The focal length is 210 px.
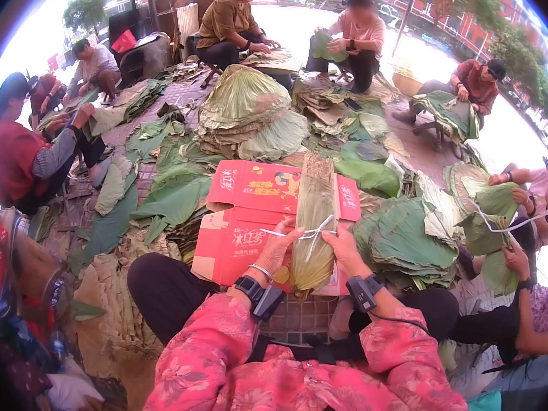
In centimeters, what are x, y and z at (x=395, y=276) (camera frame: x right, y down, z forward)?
(33.0, 19.2, 48.1)

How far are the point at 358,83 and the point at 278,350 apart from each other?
4.941 feet

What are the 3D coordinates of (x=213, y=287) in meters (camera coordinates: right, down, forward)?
(-0.158, 0.212, 0.500)

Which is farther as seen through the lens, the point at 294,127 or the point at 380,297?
the point at 294,127

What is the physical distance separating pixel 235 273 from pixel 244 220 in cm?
14.1

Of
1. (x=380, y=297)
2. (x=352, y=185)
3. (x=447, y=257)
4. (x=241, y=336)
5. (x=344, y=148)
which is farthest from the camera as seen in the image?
(x=344, y=148)

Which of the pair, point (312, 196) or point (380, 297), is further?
point (312, 196)

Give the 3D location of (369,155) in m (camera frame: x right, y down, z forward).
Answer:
(0.442, -0.237, 0.895)

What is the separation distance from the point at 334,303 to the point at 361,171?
1.757 ft

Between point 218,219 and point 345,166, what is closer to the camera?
point 218,219

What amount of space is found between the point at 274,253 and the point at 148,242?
496 mm

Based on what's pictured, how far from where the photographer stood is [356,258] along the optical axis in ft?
1.294

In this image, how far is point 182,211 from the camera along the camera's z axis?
738mm

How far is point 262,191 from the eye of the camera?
61.3 centimetres

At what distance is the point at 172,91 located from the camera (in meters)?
1.407

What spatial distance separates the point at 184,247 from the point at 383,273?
63.0 centimetres

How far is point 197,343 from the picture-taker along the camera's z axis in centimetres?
25.5

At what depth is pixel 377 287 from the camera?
13.54 inches

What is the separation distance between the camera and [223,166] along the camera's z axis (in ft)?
2.153

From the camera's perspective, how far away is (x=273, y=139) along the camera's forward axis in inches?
38.96

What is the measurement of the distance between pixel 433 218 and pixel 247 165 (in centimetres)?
65.3

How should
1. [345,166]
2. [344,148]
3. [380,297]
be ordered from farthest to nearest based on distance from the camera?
[344,148] > [345,166] > [380,297]

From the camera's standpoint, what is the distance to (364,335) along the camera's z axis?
31.9 cm
